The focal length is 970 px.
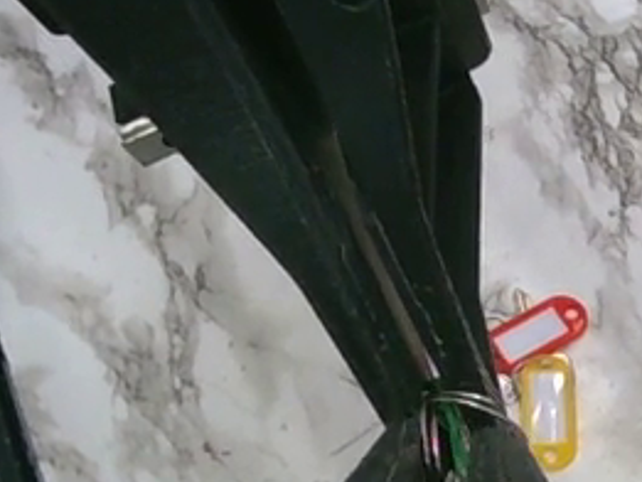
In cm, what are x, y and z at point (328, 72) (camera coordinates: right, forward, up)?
(0.1, 14.4, 2.4)

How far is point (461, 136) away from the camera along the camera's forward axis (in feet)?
0.64

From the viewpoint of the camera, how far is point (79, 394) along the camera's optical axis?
1.548ft

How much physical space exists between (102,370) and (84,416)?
2.3 cm

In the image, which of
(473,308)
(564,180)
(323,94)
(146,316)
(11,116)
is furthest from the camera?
(11,116)

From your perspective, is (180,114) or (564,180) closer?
(180,114)

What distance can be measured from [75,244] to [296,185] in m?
0.39

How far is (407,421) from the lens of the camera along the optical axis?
14.4 centimetres

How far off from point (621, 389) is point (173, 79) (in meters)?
0.29

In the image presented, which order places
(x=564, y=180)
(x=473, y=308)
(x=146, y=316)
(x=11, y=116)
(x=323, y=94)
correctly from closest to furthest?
1. (x=323, y=94)
2. (x=473, y=308)
3. (x=564, y=180)
4. (x=146, y=316)
5. (x=11, y=116)

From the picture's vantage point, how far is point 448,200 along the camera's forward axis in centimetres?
18.7

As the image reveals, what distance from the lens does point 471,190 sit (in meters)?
0.19

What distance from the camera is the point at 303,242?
0.15 meters

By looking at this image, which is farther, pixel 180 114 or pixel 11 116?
pixel 11 116

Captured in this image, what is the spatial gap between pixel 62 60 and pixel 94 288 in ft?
0.51

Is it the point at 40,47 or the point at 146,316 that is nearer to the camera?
the point at 146,316

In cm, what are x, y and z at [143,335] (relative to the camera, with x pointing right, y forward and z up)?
(-8.2, 47.7, -4.6)

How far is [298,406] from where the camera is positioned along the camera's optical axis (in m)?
0.43

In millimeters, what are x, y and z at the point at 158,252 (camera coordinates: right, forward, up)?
(-78, 499, -6)

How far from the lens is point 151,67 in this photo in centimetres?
14.4

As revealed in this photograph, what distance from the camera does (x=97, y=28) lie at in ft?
0.46

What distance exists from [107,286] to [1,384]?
67 millimetres
